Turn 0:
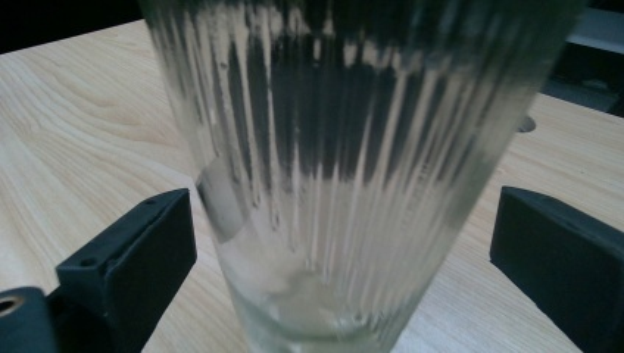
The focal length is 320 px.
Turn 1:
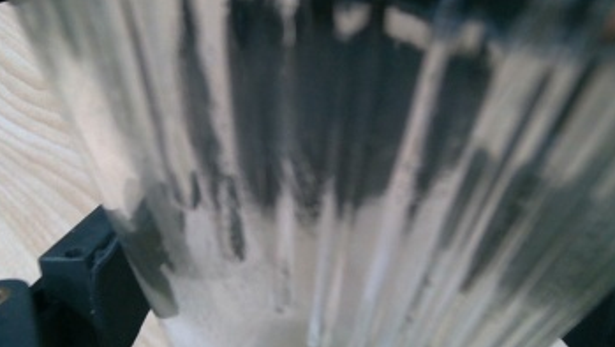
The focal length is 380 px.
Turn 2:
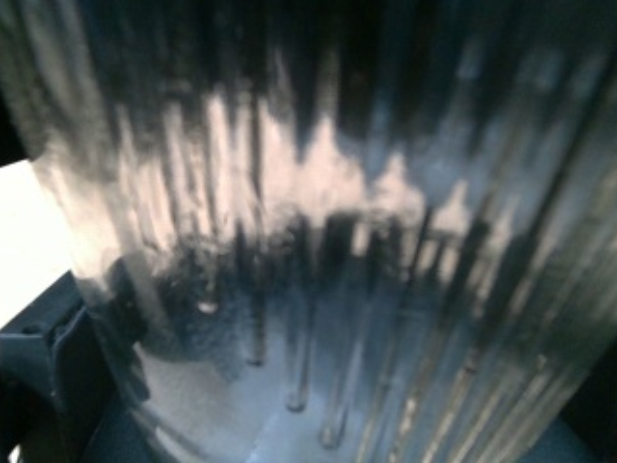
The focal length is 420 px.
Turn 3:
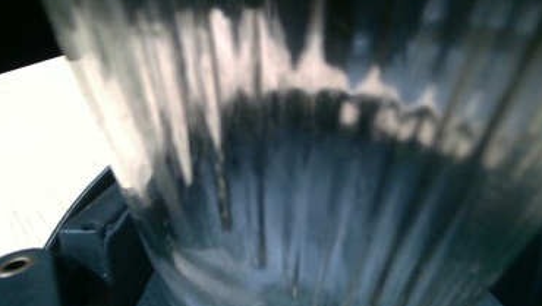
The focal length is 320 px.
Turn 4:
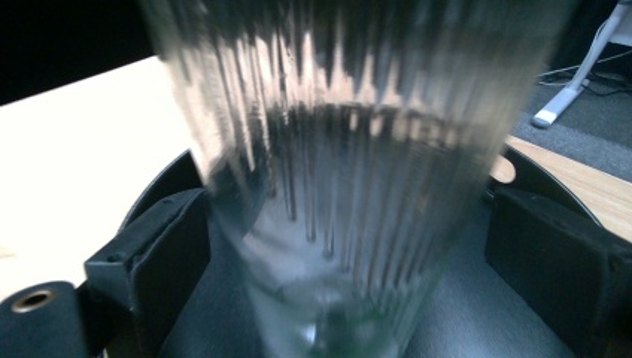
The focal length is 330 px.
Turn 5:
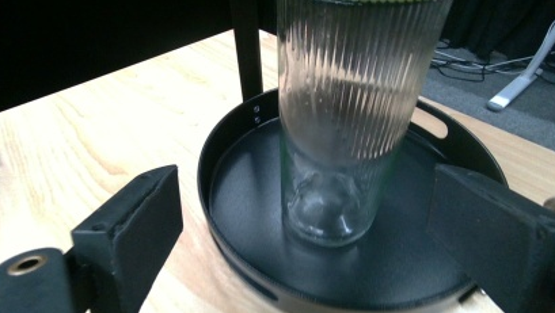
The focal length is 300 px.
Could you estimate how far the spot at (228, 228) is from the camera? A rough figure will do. About 0.25 m.
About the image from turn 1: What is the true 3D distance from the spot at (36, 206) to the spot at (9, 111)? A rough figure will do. Looks like 0.11 m.
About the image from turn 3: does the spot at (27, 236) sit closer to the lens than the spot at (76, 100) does Yes
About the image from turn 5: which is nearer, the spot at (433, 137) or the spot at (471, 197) Looks like the spot at (471, 197).
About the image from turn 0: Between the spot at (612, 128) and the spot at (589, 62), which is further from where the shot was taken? I'd go with the spot at (589, 62).
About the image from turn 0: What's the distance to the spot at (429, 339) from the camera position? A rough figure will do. It's roughly 0.17 m from the lens.
